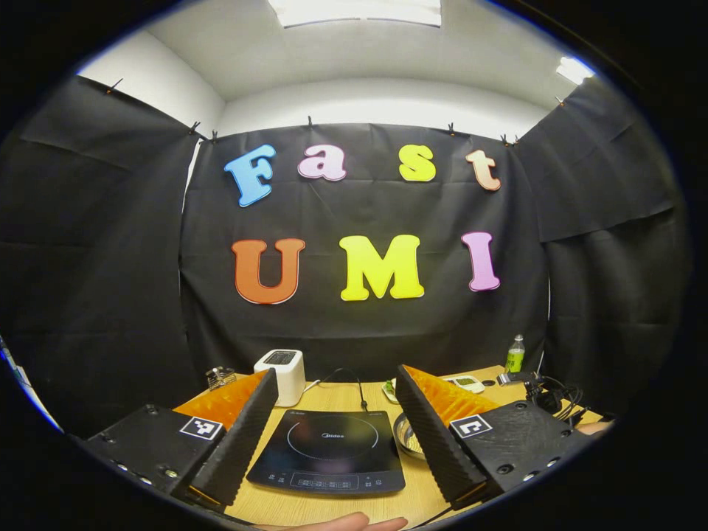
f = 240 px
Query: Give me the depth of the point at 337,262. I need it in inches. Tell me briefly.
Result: 36.9 inches from the camera.
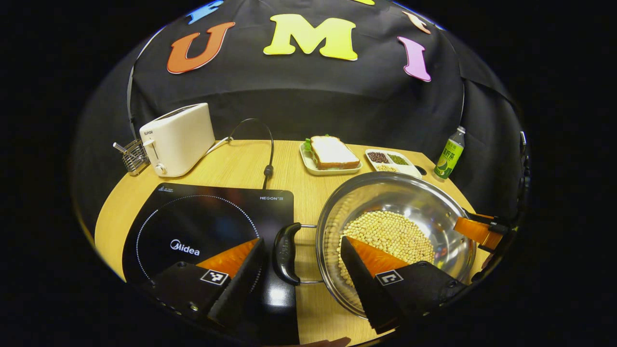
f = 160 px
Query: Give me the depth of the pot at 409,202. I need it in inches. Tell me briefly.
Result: 8.6 inches from the camera.
